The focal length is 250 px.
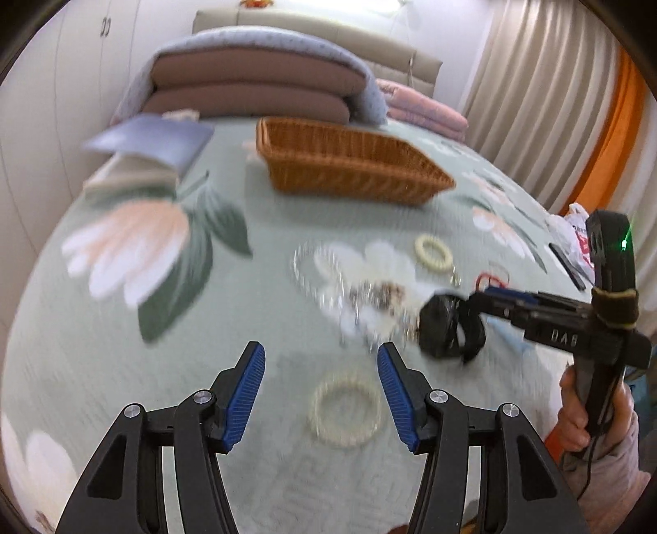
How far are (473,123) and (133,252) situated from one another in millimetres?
2544

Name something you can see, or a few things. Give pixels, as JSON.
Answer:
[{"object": "pale bead bracelet", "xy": [344, 410]}]

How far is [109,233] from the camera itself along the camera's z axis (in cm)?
19.8

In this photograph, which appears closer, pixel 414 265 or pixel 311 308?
pixel 311 308

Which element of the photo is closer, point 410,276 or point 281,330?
point 281,330

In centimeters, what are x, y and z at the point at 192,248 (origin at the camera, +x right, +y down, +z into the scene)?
(-12.0, -3.0, 21.0)

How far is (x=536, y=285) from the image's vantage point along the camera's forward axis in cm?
31.5

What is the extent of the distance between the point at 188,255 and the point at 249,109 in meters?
0.561

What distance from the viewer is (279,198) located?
0.293 metres

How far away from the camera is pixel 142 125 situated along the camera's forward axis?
30.4cm

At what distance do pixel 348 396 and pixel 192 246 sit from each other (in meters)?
0.183

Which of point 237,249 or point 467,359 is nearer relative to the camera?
point 467,359

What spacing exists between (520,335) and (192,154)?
1.687 feet

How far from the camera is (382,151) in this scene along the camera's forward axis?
0.421 metres

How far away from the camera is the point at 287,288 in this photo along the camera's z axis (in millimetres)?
204

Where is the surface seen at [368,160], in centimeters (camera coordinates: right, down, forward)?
(8.1, -22.1, 42.4)

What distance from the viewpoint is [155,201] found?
24.5 cm

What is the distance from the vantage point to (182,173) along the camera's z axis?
288 mm
